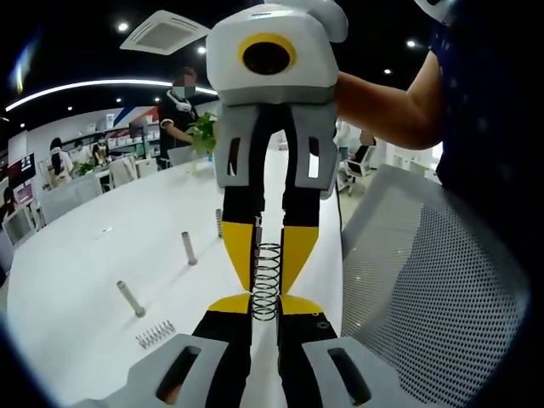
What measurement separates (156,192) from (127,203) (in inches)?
5.55

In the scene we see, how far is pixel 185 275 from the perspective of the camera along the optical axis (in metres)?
0.245

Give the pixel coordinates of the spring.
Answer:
(266,277)

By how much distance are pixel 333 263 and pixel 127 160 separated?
122.86 inches

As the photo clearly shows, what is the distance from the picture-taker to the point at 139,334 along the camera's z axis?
136mm

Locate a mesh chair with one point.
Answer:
(426, 272)

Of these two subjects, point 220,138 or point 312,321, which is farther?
point 220,138

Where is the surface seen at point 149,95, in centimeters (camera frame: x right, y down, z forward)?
(-326.0, -314.6, 330.9)

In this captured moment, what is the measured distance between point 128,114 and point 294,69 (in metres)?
5.542

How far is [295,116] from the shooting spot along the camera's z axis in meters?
0.106

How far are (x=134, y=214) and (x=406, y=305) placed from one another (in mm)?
675

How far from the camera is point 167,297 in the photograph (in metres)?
0.201

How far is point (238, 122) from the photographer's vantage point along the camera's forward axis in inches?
4.32

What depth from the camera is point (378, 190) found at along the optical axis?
0.926 feet

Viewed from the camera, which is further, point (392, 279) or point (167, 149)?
point (167, 149)

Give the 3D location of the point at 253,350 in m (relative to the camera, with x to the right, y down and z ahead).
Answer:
(-0.016, 0.143, 0.144)

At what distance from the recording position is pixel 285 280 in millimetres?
106

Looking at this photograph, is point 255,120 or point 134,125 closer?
point 255,120

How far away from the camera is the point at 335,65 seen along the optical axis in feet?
0.229
